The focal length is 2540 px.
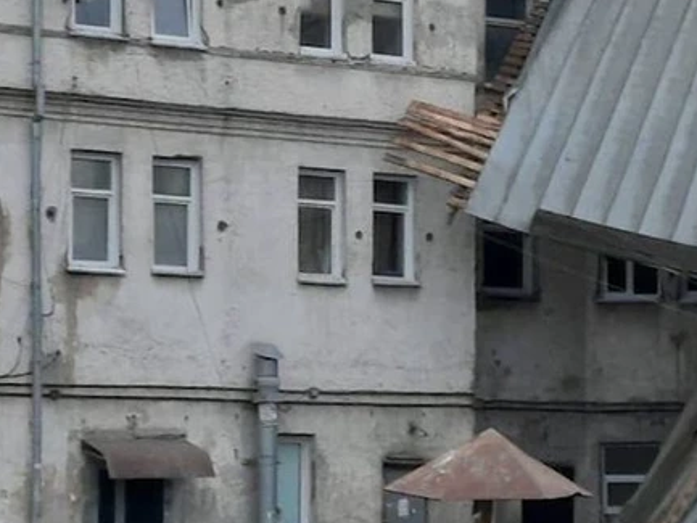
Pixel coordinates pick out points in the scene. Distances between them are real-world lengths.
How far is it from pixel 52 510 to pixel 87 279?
2904mm

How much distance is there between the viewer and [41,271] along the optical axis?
3108 centimetres

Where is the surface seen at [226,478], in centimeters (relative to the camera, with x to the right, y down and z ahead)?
(-157, 278, 3245)

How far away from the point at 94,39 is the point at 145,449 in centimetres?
515

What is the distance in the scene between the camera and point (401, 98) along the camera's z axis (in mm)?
33884

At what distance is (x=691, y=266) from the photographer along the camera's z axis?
3100 centimetres

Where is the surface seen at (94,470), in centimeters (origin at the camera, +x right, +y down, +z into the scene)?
(-317, 261, 3158)

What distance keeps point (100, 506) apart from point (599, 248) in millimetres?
7009

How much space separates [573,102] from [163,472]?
706cm

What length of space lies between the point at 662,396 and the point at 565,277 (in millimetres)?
2157

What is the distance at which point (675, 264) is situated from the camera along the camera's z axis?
31.1 m

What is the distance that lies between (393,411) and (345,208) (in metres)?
2.76

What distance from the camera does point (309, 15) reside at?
3364 cm

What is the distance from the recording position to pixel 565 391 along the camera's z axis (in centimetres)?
3569

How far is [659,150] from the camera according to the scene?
31.7 metres

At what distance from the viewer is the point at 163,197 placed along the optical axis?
32354 millimetres

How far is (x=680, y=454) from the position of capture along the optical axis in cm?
3156

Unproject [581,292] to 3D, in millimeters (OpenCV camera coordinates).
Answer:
(3287, 430, 35676)
